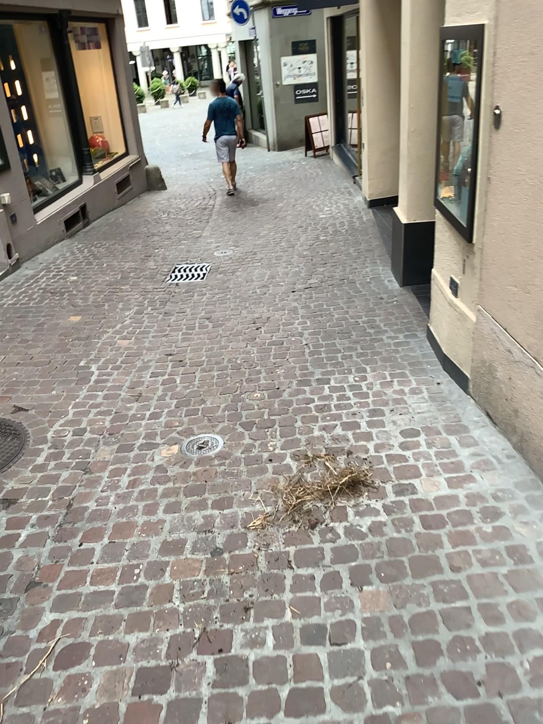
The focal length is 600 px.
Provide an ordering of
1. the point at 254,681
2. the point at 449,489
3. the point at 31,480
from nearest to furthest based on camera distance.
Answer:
the point at 254,681 < the point at 449,489 < the point at 31,480

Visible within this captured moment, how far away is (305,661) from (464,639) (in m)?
0.46

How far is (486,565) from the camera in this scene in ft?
6.46

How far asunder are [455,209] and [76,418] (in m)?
2.28

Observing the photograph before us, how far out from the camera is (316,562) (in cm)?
209

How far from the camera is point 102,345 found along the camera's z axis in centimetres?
417

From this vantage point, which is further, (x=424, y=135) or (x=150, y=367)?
(x=424, y=135)

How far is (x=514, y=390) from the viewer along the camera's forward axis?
8.11ft

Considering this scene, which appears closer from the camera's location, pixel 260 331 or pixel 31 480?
pixel 31 480

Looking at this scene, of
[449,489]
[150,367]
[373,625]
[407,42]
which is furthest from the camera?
[407,42]

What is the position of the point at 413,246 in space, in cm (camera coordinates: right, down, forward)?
(106, -81, 450)

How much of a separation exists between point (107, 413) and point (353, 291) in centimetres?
224

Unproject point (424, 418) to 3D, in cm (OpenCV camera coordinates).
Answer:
(74, 31, 290)

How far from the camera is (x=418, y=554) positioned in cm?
206

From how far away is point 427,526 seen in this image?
2.18 meters

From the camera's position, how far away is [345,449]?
272cm

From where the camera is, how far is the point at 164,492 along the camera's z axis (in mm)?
2570

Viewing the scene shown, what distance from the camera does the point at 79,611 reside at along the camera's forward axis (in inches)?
79.1

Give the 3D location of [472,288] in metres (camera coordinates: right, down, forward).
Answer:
(0.94, -0.31, 2.82)

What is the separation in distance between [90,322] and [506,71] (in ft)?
11.0

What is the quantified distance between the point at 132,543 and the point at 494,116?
2147 millimetres

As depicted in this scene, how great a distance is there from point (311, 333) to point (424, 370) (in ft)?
2.97

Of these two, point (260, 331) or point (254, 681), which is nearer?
point (254, 681)
